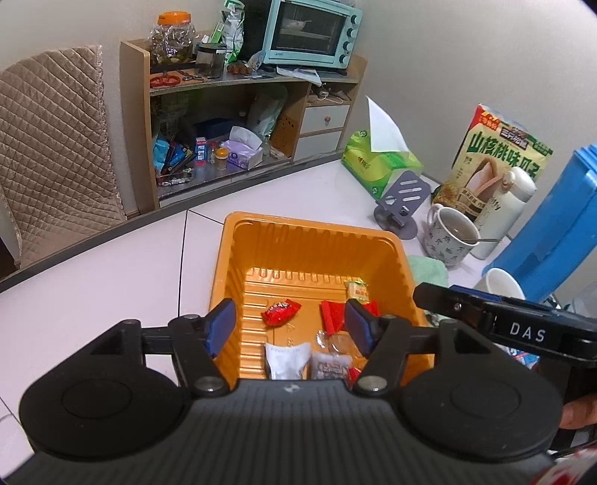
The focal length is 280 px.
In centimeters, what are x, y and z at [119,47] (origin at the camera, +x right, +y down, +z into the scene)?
(-61.2, -67.2, 67.9)

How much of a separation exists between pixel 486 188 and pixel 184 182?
2.888 feet

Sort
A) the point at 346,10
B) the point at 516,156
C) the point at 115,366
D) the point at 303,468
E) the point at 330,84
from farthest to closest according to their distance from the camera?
the point at 330,84 > the point at 346,10 > the point at 516,156 > the point at 115,366 > the point at 303,468

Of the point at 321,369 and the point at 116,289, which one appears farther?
the point at 116,289

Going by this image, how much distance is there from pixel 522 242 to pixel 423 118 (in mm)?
772

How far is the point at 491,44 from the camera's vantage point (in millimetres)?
572

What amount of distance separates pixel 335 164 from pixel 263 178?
0.579 feet

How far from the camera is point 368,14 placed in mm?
863

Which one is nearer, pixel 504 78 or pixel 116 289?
pixel 116 289

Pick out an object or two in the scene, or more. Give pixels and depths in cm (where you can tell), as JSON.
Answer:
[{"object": "yellow-green candy", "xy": [357, 290], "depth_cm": 34.6}, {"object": "white packet", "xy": [286, 359], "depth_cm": 26.0}, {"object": "small red candy", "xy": [281, 312], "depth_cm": 28.6}, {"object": "orange plastic tray", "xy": [310, 238], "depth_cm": 32.4}, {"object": "larger red packet", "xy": [330, 315], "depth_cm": 29.8}, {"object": "blue bin", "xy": [560, 224]}]

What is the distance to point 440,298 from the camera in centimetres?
16.4

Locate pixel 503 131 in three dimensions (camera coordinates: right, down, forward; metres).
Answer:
(0.383, -0.188, 0.368)

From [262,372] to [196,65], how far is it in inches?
33.04

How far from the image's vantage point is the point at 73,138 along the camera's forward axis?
60.7cm

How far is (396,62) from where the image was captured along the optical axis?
35.27 inches

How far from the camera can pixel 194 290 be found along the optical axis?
0.30 metres

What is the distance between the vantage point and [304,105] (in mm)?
972

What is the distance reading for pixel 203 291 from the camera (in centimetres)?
30.5
